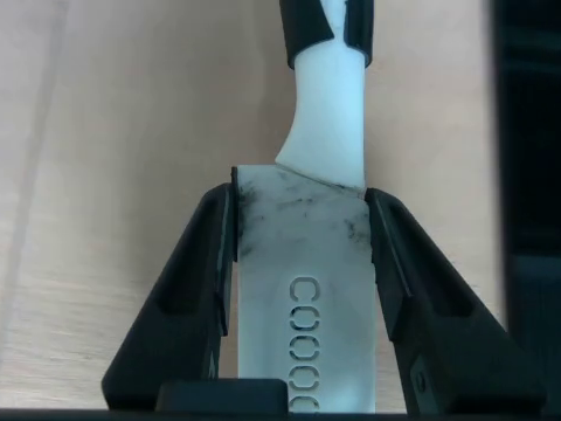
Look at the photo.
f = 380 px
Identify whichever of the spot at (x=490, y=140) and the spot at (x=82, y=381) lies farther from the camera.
The spot at (x=490, y=140)

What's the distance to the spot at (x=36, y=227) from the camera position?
0.162 meters

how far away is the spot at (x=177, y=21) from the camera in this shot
0.191 meters

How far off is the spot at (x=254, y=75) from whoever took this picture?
0.188 meters

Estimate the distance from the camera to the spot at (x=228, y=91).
0.185 meters

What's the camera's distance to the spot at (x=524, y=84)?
0.204 meters

